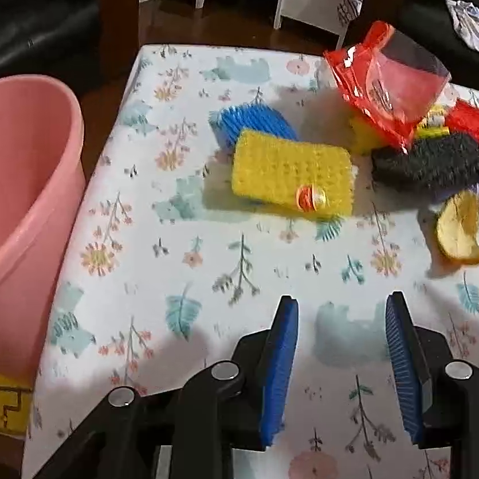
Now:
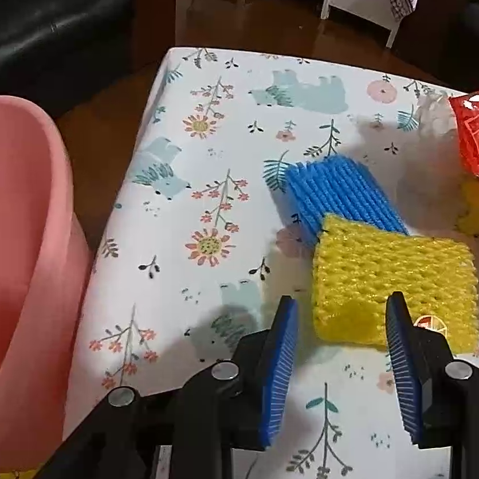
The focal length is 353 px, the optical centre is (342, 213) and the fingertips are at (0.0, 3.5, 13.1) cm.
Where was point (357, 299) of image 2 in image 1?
[259, 171]
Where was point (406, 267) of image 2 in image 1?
[296, 157]
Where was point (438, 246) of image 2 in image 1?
[321, 147]
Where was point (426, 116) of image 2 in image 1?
[322, 75]
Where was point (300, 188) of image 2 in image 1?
[231, 122]
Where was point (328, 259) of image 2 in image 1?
[241, 149]
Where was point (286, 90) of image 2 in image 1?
[226, 69]
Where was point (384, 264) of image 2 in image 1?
[281, 155]
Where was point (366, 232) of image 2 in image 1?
[269, 138]
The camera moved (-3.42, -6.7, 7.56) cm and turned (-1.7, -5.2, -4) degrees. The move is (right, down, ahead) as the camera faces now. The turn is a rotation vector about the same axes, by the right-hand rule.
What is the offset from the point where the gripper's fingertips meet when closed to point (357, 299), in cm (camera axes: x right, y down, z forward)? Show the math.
Match in image 1: (259, 171)
Lens distortion: small
Corrected for the turn = (259, 171) rotated by (1.7, 5.2, 4) degrees = (295, 157)
Disparity in y = 157 - 299 = -142 px
Pixels from centre = 157 - 213 = -56 px
Depth = (focal length * move down - pixels from centre * move ahead) / disparity = (353 * (-6.7) - (-56) * 7.56) / (-142) = (-2365.1 - (-423.36)) / (-142) = -1941.74 / (-142) = 13.7 cm
Right of the camera = (x - centre x) * depth / focal length = (357 - 342) * 13.7 / 353 = 0.6 cm
Down from the camera = (y - centre y) * depth / focal length = (299 - 213) * 13.7 / 353 = 3.3 cm
From the fingertips = (right, down, depth) - fingertips = (0.6, 3.3, 13.7) - (0.0, 3.5, 13.1) = (0.6, -0.2, 0.6) cm
Between the fingers? maybe
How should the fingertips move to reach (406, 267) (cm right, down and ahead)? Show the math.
Match in image 1: (296, 157)
Lens distortion: small
Corrected for the turn = (296, 157) rotated by (1.7, 5.2, 4) degrees = (332, 145)
Disparity in y = 145 - 267 = -122 px
Pixels from centre = 145 - 213 = -68 px
Depth = (focal length * move down - pixels from centre * move ahead) / disparity = (353 * (-6.7) - (-68) * 7.56) / (-122) = (-2365.1 - (-514.08)) / (-122) = -1851.02 / (-122) = 15.2 cm
Right of the camera = (x - centre x) * depth / focal length = (406 - 342) * 15.2 / 353 = 2.8 cm
Down from the camera = (y - centre y) * depth / focal length = (267 - 213) * 15.2 / 353 = 2.3 cm
From the fingertips = (right, down, depth) - fingertips = (2.8, 2.3, 15.2) - (0.0, 3.5, 13.1) = (2.8, -1.2, 2.1) cm
Between the fingers? no
